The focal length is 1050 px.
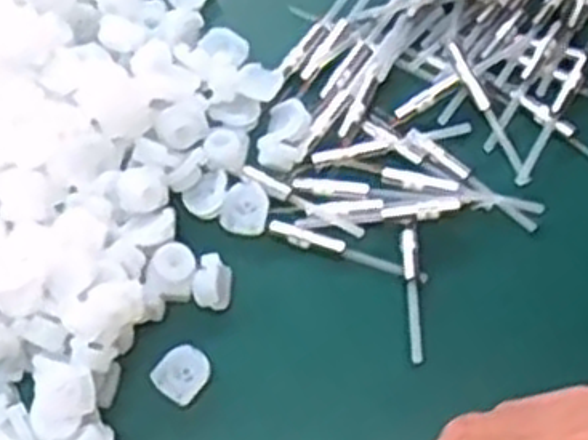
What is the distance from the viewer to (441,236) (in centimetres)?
38.2

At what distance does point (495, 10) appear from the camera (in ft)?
1.379

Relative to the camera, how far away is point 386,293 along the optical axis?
37.6 centimetres

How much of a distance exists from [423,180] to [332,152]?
36 mm

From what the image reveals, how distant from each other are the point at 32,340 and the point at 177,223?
0.070 meters

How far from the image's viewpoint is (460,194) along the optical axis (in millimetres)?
388

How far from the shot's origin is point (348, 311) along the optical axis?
1.232 ft

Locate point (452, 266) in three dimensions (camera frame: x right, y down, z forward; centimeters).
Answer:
(5.8, 1.7, 38.2)

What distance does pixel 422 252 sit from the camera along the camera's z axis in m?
0.380

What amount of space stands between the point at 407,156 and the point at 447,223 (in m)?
0.032

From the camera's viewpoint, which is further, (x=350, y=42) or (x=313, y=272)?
(x=350, y=42)

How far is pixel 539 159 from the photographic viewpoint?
15.61 inches

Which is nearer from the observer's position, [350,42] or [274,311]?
[274,311]

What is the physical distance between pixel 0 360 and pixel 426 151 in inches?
6.78

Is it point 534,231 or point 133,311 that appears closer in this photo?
point 133,311

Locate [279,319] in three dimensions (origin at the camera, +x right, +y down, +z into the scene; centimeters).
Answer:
(-0.5, 3.6, 37.5)

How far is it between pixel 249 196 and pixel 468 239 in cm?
8.3

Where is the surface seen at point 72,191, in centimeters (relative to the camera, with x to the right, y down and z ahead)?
(-7.8, -1.0, 37.0)

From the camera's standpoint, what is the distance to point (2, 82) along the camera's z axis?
0.386m

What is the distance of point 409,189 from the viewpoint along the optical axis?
38.8 centimetres

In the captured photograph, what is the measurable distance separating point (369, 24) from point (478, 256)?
4.13 inches
